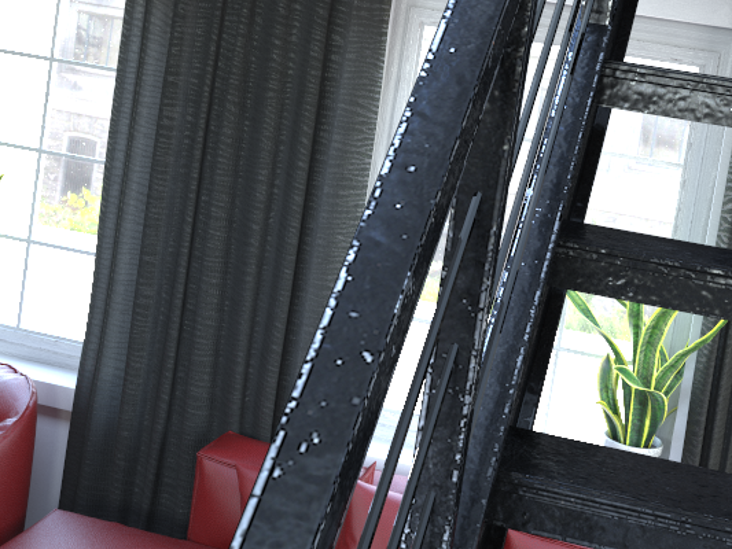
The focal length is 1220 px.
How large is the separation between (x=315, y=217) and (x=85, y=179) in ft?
3.24

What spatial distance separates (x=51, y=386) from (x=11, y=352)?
0.33m

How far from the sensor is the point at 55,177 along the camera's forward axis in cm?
461

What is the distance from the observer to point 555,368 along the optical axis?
4.17 m

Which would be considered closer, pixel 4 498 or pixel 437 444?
pixel 437 444

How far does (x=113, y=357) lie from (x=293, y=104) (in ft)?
3.59

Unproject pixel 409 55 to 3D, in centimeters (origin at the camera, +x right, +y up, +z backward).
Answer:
(15, 75, -412)

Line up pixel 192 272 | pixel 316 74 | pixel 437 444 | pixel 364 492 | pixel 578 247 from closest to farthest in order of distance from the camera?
pixel 437 444
pixel 578 247
pixel 364 492
pixel 316 74
pixel 192 272

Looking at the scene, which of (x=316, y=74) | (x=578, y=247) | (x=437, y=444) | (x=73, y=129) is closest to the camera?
(x=437, y=444)

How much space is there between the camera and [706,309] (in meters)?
1.16

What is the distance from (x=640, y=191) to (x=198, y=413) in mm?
1682

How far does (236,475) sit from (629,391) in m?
1.28

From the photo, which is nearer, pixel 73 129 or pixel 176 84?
pixel 176 84

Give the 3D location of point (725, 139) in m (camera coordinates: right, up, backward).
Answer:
(1.14, 0.42, -3.76)

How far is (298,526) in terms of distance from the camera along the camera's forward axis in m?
0.51

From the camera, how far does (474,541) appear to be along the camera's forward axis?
968mm

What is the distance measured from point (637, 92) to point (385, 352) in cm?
85

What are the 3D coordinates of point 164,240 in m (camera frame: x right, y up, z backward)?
(-0.69, 0.12, -4.26)

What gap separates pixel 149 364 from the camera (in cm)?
436

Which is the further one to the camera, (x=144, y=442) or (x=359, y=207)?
(x=144, y=442)

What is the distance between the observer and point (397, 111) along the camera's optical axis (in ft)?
13.7

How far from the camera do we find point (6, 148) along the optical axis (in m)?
4.65

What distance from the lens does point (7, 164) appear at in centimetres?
465
